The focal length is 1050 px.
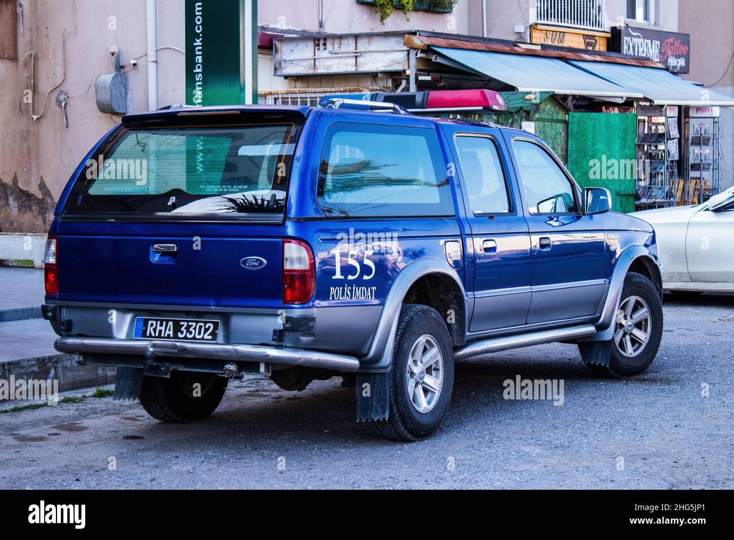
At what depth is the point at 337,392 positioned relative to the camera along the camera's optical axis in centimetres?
816

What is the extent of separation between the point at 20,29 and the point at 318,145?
1408 cm

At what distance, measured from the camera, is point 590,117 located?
1861 cm

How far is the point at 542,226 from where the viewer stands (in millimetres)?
7523

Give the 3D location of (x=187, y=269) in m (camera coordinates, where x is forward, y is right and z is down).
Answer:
(5.81, -0.99, 0.00)

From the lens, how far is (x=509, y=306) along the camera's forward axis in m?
7.18

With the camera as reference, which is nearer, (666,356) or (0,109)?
(666,356)

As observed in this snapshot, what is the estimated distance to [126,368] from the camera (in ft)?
20.9

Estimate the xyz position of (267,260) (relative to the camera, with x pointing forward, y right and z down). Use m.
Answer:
(5.61, -0.53, -0.05)

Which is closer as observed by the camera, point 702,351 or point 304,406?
point 304,406

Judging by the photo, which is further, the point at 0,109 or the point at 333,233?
the point at 0,109

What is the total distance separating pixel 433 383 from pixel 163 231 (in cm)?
190

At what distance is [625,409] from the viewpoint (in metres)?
7.34

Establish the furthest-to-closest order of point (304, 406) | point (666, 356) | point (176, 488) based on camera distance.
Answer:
point (666, 356) → point (304, 406) → point (176, 488)

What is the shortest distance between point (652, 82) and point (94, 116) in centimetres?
1093

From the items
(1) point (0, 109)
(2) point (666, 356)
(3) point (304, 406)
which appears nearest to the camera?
(3) point (304, 406)

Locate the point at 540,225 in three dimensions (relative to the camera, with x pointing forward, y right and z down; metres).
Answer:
(7.51, 1.24, -0.32)

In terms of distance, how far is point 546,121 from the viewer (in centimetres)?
1777

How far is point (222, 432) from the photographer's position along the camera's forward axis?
6.76m

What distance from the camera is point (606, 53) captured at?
21.7 metres

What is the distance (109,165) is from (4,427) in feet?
6.60

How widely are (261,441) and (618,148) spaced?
14.1 metres
